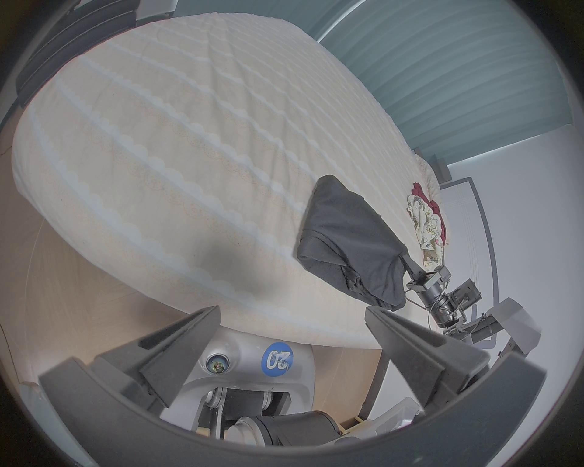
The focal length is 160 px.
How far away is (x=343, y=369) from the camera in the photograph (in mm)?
788

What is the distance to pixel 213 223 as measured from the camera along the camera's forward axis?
16.9 cm

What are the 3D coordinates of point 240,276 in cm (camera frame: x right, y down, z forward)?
(-5.9, 4.9, 17.6)

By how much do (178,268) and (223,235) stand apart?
61mm

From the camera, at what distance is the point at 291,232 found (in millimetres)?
226

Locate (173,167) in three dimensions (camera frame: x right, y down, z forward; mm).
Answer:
(-137, -77, 150)

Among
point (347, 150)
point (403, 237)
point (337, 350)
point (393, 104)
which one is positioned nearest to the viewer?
point (347, 150)

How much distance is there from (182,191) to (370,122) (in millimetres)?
768

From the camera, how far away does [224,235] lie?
173 mm

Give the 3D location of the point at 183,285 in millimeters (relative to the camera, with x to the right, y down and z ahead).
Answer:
(-113, 55, 143)

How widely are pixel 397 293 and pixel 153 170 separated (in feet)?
1.522

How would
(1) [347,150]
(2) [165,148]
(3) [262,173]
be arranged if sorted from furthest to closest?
(1) [347,150], (3) [262,173], (2) [165,148]

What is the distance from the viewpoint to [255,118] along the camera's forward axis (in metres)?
0.227

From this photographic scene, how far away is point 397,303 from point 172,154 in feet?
1.552

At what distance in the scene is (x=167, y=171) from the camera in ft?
0.478

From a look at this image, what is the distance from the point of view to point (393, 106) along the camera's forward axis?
3.412 ft

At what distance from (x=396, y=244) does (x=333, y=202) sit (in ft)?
0.605

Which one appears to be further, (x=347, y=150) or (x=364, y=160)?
(x=364, y=160)

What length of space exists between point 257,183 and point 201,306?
169 mm

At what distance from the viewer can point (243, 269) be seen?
0.588 ft

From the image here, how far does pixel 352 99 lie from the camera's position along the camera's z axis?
0.525 meters

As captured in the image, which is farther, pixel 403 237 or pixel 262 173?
pixel 403 237

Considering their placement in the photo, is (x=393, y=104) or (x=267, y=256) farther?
(x=393, y=104)
